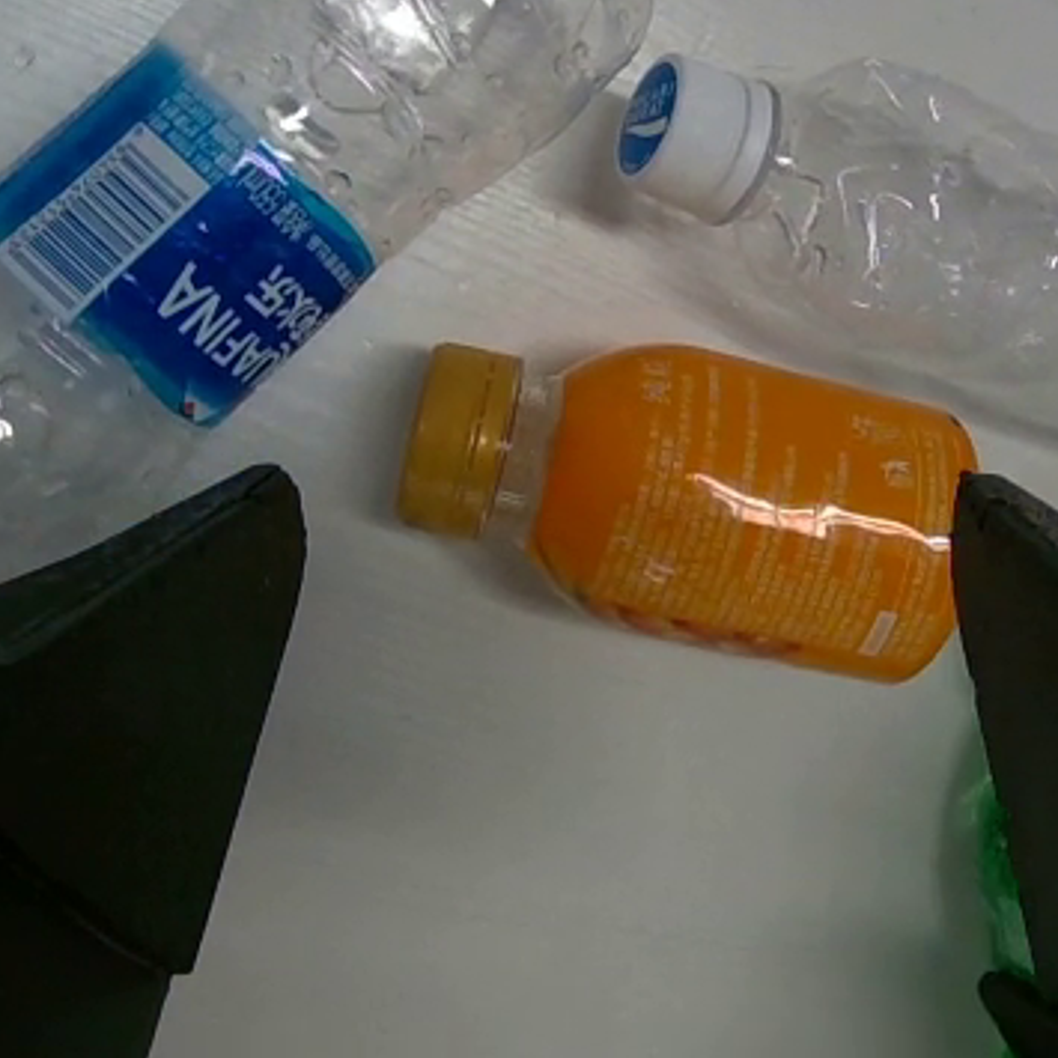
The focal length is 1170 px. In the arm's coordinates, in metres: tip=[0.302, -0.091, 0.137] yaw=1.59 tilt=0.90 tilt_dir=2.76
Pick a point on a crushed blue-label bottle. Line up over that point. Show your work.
Crushed blue-label bottle: pixel (242, 210)
Spot straight below the gripper: (437, 415)
Offset right in the picture ≈ -0.038 m
Offset up in the picture ≈ 0.039 m
Picture right, in the arm's axes = (cos(yaw), sin(yaw)) = (cos(1.59), sin(1.59)) = (-0.019, 1.000)
Picture up, in the arm's axes = (-sin(yaw), cos(yaw)) = (-1.000, -0.019)
Move = offset right × picture right + offset up × picture up = -0.038 × (-0.019, 1.000) + 0.039 × (-1.000, -0.019) = (-0.038, -0.039) m
Goal = tip + move = (0.302, -0.091) + (-0.038, -0.039) = (0.264, -0.130) m
Distance to move = √((-0.038)² + (-0.039)²) = 0.054 m
Lined up before moving (within 0.02 m)? 0.054 ≥ 0.02, so no
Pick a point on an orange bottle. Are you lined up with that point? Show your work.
Orange bottle: pixel (716, 511)
Spot straight below the gripper: (437, 415)
Offset right in the picture ≈ 0.048 m
Offset up in the picture ≈ -0.017 m
Picture right, in the arm's axes = (cos(yaw), sin(yaw)) = (cos(1.59), sin(1.59)) = (-0.019, 1.000)
Picture up, in the arm's axes = (-sin(yaw), cos(yaw)) = (-1.000, -0.019)
Move = offset right × picture right + offset up × picture up = 0.048 × (-0.019, 1.000) + (-0.017) × (-1.000, -0.019) = (0.016, 0.048) m
Goal = tip + move = (0.302, -0.091) + (0.016, 0.048) = (0.318, -0.043) m
Distance to move = √(0.016² + 0.048²) = 0.051 m
Lined up (within 0.02 m)? 0.051 ≥ 0.02, so no
